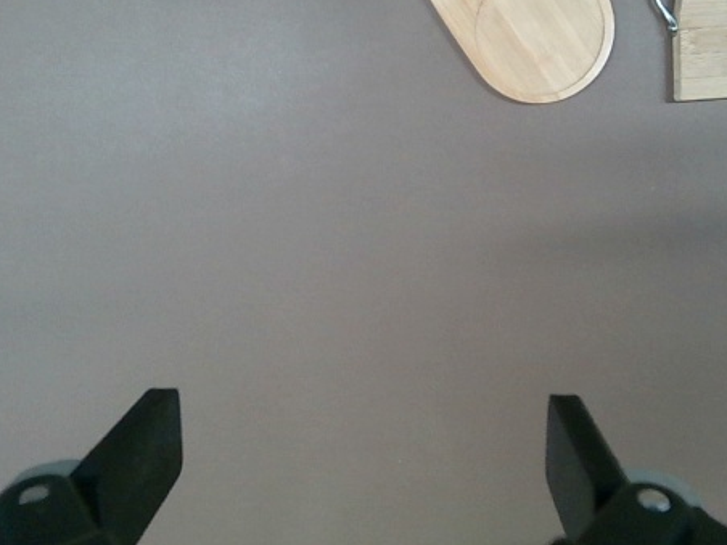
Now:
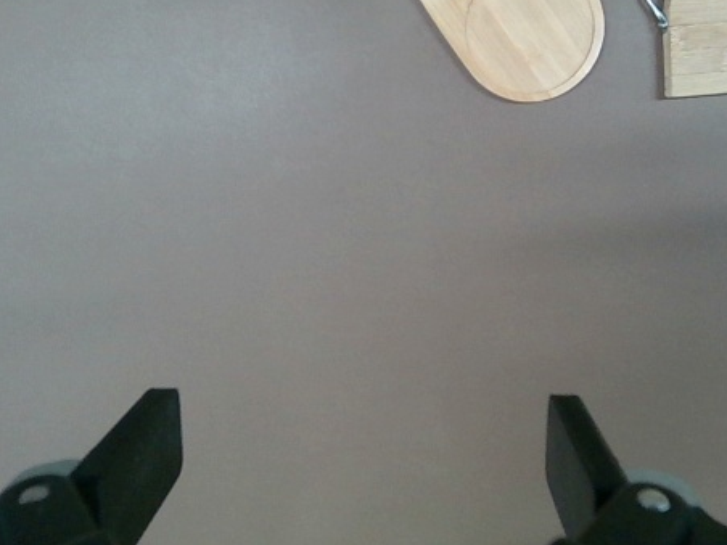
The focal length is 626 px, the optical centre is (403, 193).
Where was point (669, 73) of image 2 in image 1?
[679, 76]
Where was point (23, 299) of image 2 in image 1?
[28, 294]
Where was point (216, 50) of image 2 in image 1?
[225, 47]
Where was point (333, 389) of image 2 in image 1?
[338, 388]
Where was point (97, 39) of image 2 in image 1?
[106, 35]
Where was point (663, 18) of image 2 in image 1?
[673, 21]
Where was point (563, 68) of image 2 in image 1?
[573, 70]
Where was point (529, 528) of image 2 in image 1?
[530, 527]
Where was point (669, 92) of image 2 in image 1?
[678, 95]
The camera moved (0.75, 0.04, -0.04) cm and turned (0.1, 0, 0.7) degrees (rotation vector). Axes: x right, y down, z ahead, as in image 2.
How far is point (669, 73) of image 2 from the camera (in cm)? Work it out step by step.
Same point in image 1: (679, 76)
Lens distortion: small
With the camera's turn undone = (679, 76) rotated by (-0.1, 0, -0.7) degrees = (677, 74)
Disparity in x = 677 - 669 = 8 px, too small to triangulate
Estimated depth ≈ 57.6 cm
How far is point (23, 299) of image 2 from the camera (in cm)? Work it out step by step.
Same point in image 1: (28, 294)
Lens distortion: small
With the camera's turn undone = (28, 294) rotated by (-0.1, 0, -0.7) degrees = (29, 300)
Disparity in x = 29 - 23 = 6 px, too small to triangulate
Estimated depth ≈ 63.4 cm
